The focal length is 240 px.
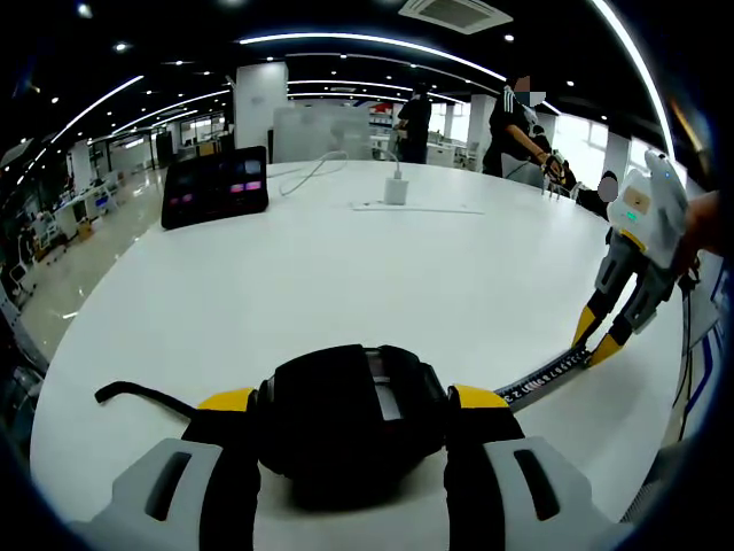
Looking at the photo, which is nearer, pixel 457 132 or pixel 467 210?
pixel 467 210

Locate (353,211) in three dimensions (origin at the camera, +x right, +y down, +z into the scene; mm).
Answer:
(-12, -126, 441)

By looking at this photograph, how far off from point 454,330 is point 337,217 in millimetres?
287

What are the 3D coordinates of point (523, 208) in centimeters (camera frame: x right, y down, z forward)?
(53.5, -23.2, 64.2)

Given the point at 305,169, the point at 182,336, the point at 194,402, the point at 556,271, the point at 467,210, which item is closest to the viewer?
the point at 194,402

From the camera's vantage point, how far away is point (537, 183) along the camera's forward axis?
1170mm

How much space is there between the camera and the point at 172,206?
36.8 centimetres

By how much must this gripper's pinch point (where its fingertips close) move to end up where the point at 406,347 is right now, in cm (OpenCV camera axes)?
(3.5, -0.1, 8.1)

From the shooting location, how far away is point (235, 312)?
216mm

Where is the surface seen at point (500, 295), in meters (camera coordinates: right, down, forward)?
(0.170, 0.020, 0.260)

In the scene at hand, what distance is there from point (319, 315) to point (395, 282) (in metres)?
0.095

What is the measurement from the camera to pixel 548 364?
6.40 inches

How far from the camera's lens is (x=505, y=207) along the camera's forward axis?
23.63 inches

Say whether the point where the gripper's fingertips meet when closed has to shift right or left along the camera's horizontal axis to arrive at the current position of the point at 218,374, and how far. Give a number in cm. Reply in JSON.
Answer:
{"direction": "left", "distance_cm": 11.6}

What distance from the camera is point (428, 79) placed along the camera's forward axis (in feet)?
14.324

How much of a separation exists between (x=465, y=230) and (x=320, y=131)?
0.879 metres

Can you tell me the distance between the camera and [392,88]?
4.907 m

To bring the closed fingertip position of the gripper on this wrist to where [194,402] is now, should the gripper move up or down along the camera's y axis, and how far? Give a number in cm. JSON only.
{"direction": "down", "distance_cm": 3.4}

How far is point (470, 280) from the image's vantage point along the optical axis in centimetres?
28.1

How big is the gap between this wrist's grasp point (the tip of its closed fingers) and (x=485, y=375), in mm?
117

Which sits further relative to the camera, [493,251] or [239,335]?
[493,251]

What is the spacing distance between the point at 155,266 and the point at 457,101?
23.655 feet

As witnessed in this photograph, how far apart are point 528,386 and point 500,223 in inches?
16.91

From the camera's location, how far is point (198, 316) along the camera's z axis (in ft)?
0.677

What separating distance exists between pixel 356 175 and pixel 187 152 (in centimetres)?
563.6

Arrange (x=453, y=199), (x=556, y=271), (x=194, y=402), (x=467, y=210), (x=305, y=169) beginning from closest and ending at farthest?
1. (x=194, y=402)
2. (x=556, y=271)
3. (x=467, y=210)
4. (x=453, y=199)
5. (x=305, y=169)

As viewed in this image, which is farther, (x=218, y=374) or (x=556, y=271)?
(x=556, y=271)
